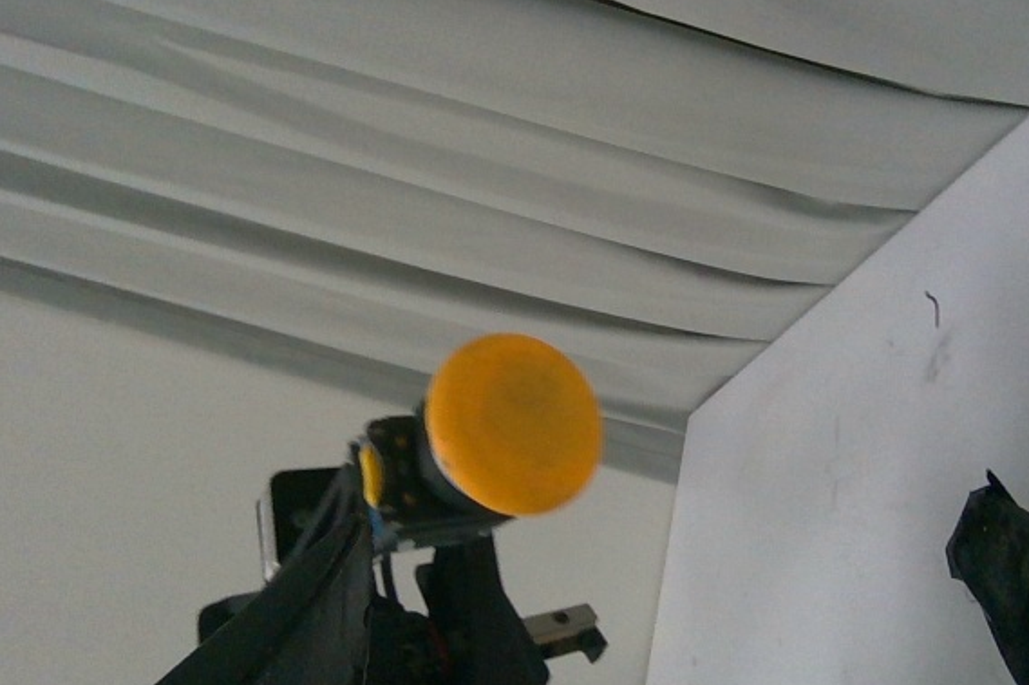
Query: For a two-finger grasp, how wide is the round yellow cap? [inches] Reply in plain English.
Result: Close to 1.5 inches.
